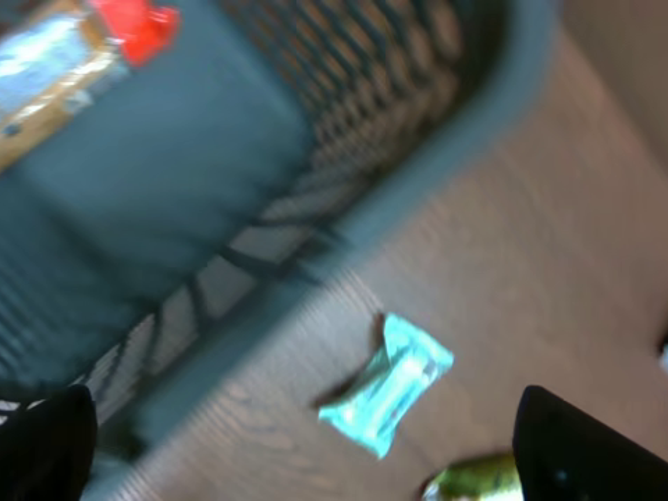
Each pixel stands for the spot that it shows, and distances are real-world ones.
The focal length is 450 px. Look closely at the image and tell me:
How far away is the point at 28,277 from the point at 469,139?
357 millimetres

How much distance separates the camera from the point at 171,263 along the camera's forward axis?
15.26 inches

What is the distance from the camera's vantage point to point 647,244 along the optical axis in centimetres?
57.6

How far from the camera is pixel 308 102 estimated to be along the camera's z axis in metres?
0.401

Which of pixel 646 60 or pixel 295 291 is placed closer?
pixel 295 291

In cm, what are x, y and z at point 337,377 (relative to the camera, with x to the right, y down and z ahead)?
(0.2, 12.9, 46.1)

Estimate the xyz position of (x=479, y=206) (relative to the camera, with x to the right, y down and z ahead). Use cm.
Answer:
(15.9, -4.8, 51.2)

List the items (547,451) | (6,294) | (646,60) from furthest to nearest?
1. (646,60)
2. (6,294)
3. (547,451)

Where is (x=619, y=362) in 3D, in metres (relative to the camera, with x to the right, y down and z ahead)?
(0.337, 0.133, 0.560)

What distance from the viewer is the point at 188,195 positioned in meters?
0.393

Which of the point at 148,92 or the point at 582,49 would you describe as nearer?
the point at 148,92

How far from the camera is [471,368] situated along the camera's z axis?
50.4cm

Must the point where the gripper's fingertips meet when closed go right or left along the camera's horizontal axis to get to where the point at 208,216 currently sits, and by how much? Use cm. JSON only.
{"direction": "left", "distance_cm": 10.5}

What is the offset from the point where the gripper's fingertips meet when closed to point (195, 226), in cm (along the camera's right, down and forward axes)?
(-11.5, -5.6, 30.0)

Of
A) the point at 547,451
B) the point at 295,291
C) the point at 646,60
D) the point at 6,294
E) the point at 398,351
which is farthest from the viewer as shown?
the point at 646,60

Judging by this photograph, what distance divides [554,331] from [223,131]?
42.6 centimetres

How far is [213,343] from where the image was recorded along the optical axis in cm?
15.0

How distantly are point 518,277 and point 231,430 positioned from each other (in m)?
0.350

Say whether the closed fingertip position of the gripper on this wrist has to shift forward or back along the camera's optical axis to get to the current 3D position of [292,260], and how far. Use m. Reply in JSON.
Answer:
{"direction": "forward", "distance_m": 0.073}

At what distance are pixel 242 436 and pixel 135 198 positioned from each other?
247 millimetres

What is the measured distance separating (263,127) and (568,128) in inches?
14.37

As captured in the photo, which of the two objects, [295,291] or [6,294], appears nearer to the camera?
[295,291]

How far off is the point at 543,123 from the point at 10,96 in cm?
52.9

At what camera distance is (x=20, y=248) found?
0.354m

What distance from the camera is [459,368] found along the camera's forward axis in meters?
0.500

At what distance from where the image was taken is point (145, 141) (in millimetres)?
383

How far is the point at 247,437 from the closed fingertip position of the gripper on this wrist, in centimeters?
37.8
